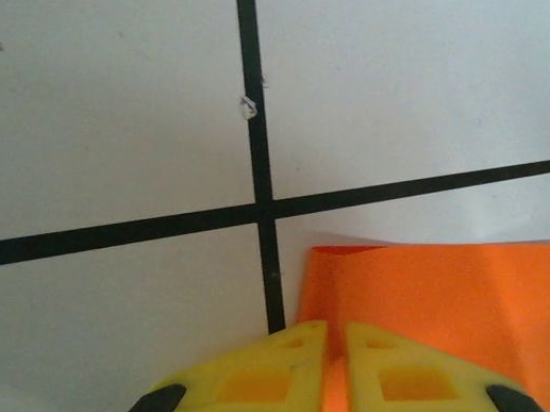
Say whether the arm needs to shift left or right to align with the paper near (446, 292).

Right

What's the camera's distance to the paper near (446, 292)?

Approximately 11.2 centimeters

